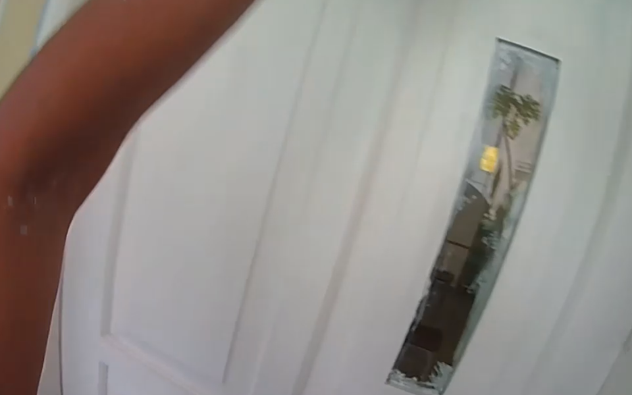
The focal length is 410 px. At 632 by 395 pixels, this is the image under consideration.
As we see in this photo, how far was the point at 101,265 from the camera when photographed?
566 mm

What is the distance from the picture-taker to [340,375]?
458 millimetres

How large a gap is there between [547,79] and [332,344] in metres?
0.388

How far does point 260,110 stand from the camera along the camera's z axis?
0.464 meters

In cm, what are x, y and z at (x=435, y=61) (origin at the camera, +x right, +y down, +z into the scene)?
(12.8, -14.6, 40.3)

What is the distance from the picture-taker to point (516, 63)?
38.0 centimetres

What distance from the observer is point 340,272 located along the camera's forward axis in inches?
17.70

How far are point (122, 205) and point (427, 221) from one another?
420 millimetres

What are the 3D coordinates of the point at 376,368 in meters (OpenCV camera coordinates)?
(0.074, 0.200, 0.444)

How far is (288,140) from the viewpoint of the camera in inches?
17.95

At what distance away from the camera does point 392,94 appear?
1.375ft

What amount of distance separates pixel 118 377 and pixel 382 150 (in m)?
0.566

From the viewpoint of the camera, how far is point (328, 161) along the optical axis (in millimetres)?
444

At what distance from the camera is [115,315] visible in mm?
572

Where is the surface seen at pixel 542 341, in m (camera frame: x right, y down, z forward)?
(0.259, 0.159, 0.386)
